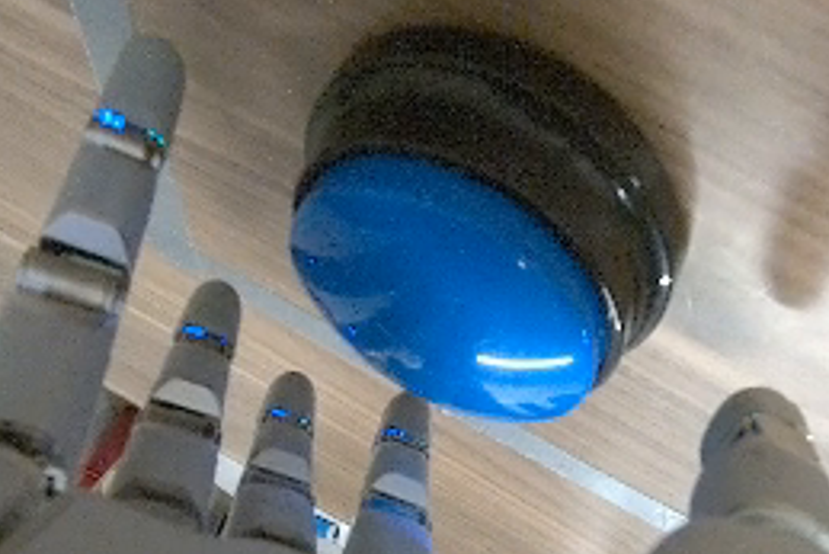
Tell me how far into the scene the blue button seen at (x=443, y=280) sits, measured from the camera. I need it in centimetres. Looks like 13.7 centimetres.
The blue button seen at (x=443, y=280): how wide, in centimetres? Best guess: 6.7 centimetres.
